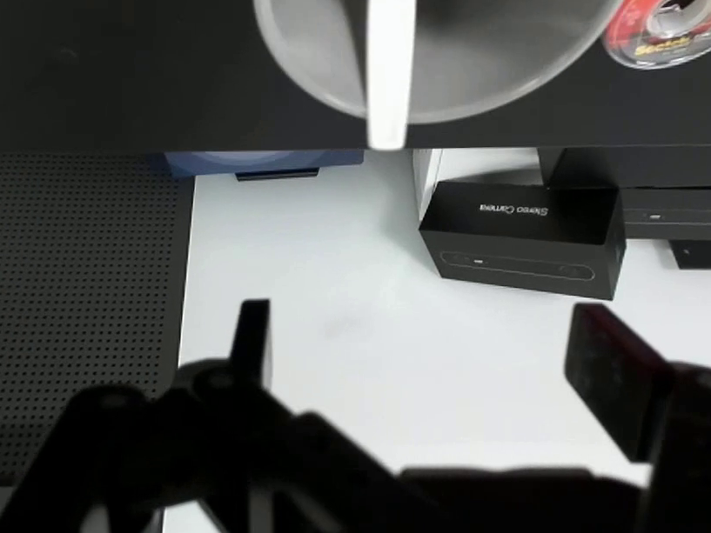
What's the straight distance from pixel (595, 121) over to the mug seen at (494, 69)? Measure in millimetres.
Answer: 223
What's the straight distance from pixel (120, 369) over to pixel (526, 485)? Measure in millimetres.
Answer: 711
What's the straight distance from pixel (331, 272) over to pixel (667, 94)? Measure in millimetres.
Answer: 507
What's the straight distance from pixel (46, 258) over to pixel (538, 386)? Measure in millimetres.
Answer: 628
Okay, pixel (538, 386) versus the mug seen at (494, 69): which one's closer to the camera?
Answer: mug seen at (494, 69)
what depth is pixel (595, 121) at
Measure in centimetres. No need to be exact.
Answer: 38
